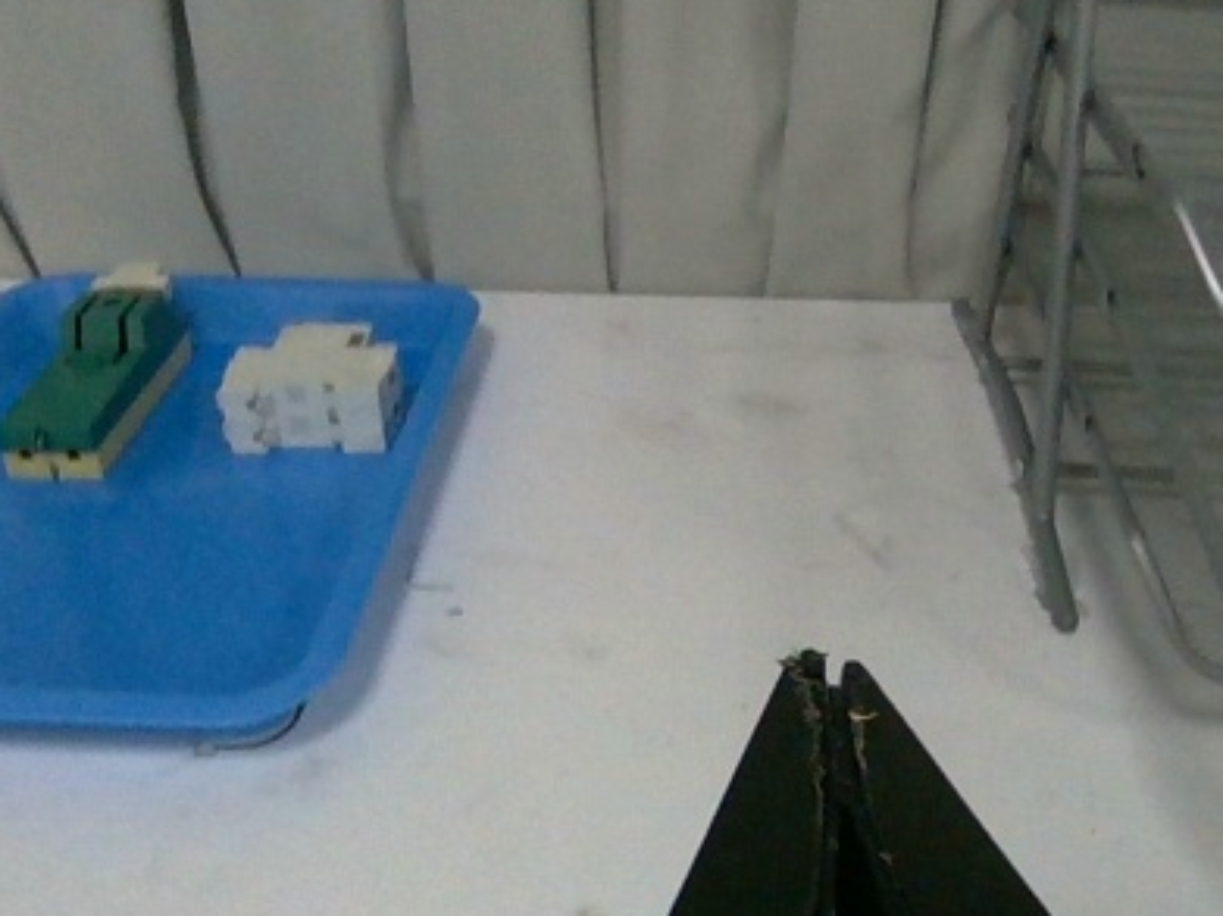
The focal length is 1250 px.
[request] To move the green terminal block seen at <126, 345> away from the middle of the image, do I slide it left or right? Format: JSON
[reply] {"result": "left"}
[request] Would pushing the white blocky component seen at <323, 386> away from the green terminal block seen at <126, 345> send it rightward in this image? Format: JSON
[reply] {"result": "yes"}
[request] Is the right half of the image free of the white blocky component? Format: JSON
[reply] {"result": "yes"}
